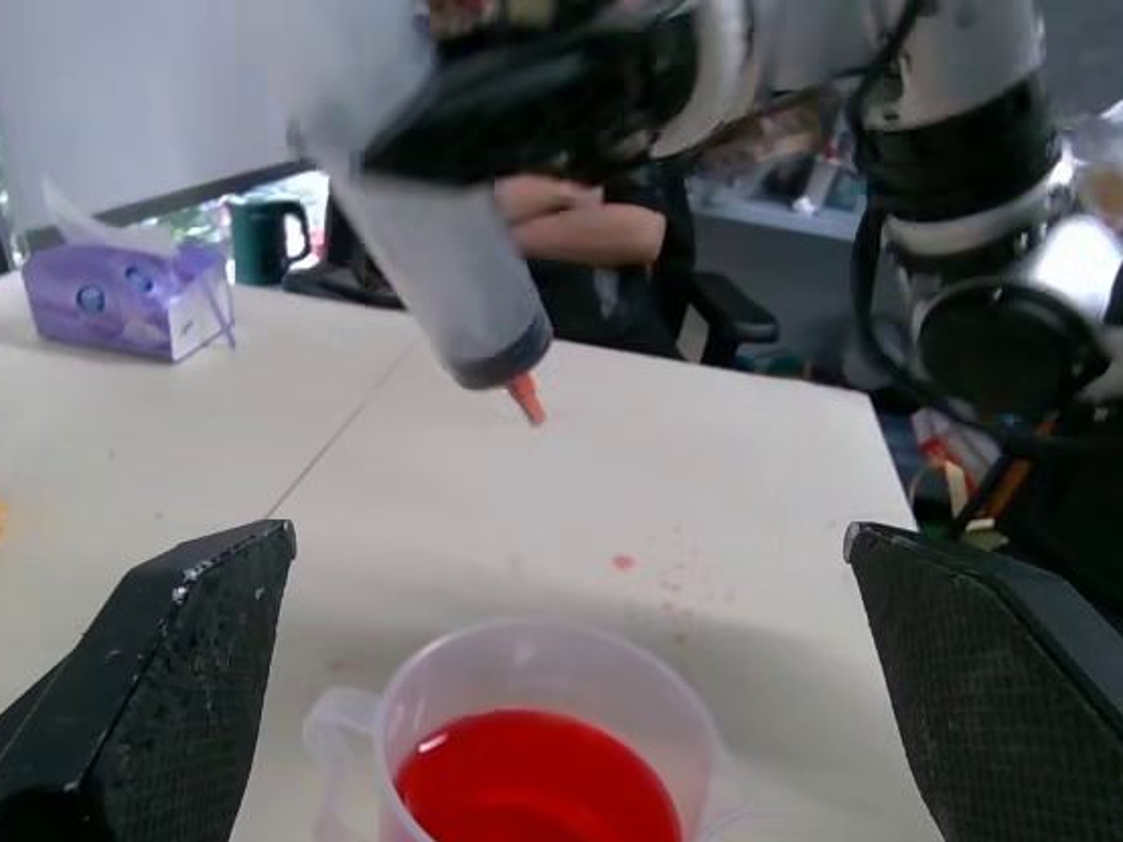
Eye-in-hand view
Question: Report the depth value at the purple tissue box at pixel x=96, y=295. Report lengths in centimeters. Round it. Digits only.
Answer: 59

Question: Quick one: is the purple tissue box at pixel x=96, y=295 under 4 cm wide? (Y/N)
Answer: N

